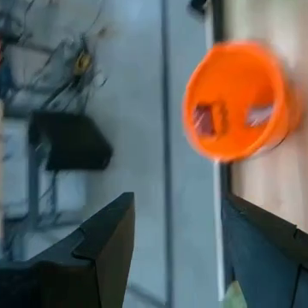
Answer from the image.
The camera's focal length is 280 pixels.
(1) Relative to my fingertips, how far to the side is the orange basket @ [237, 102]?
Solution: Right by 5.4 in.
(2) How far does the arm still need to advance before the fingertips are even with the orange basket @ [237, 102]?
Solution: About 15.8 in.
